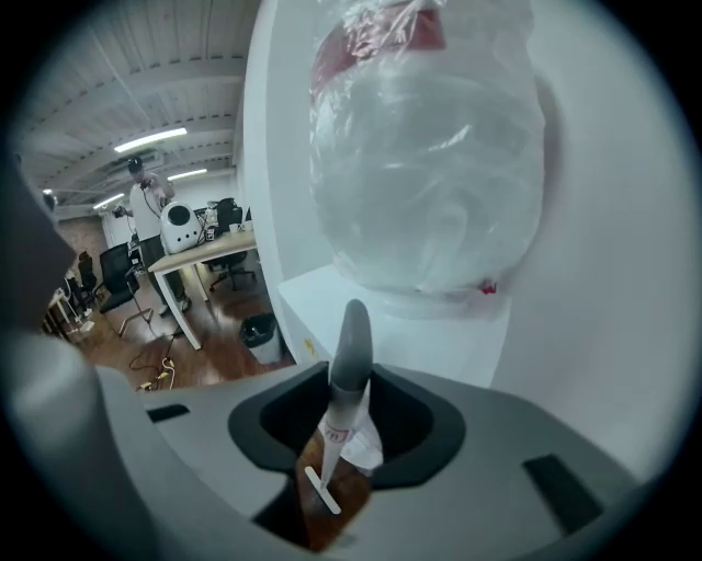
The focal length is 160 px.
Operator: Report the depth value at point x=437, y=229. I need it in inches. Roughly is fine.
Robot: About 4 in.
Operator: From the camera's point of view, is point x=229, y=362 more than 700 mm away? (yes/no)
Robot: Yes.
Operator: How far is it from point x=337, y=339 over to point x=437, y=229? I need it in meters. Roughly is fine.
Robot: About 0.13 m.
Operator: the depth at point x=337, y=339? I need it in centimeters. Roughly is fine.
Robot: About 15 cm.
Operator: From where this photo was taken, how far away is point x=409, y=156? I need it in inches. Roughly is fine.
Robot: About 3 in.
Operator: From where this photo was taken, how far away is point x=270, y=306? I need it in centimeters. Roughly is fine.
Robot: About 161 cm.
